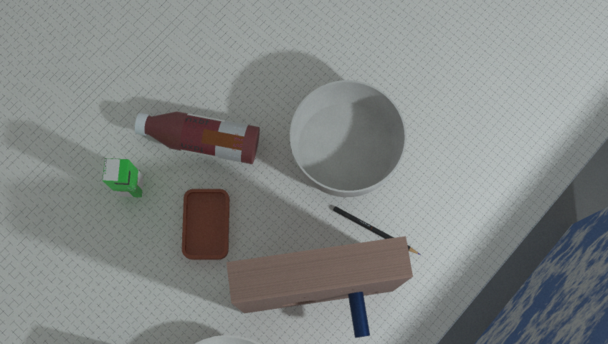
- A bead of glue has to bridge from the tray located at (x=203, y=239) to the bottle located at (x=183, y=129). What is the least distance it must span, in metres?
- 0.04 m
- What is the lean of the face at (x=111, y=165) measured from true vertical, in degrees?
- 90°
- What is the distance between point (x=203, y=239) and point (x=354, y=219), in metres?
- 0.21 m
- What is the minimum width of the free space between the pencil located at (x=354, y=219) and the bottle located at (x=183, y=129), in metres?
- 0.13 m
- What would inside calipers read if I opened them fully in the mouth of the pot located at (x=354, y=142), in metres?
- 0.15 m
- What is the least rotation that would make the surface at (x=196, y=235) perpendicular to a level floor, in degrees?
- 90°
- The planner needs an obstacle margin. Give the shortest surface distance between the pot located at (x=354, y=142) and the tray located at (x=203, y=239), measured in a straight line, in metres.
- 0.10 m
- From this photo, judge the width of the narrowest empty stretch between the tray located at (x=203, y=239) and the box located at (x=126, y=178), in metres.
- 0.06 m
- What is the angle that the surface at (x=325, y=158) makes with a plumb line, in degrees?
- 90°
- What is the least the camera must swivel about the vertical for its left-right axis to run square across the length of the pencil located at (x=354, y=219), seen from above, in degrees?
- 62°
